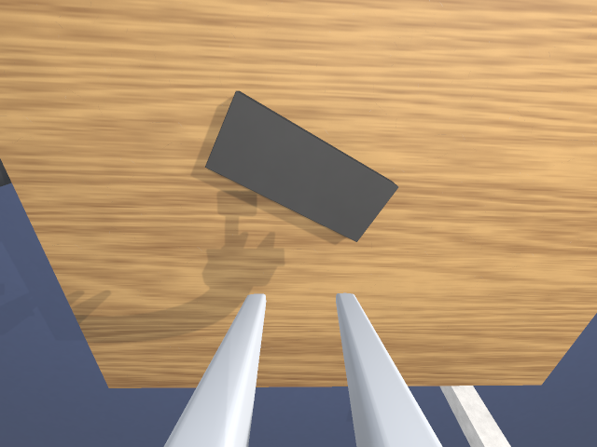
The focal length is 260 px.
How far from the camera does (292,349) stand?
0.438 m

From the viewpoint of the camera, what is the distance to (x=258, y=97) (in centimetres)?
26.3

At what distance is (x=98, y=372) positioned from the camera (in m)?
1.830

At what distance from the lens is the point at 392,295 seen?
39.1cm

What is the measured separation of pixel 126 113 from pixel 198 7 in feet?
0.401

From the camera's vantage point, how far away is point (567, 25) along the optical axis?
24.5cm

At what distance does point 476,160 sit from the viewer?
0.301m

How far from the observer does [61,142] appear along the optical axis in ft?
0.907

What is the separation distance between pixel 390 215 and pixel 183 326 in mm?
349

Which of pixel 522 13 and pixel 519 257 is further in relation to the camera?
pixel 519 257

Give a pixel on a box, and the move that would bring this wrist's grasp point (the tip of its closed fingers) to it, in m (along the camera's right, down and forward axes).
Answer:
(298, 169), offset (-0.001, -0.084, 0.181)

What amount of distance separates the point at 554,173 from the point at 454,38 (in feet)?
0.677

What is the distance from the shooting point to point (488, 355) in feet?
1.516

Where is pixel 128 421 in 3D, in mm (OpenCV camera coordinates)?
(-1382, 1609, 2114)

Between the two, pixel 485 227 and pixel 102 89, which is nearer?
pixel 102 89

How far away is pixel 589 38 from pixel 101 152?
1.653ft

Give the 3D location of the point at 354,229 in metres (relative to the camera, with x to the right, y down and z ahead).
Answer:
(0.066, 0.007, 0.309)
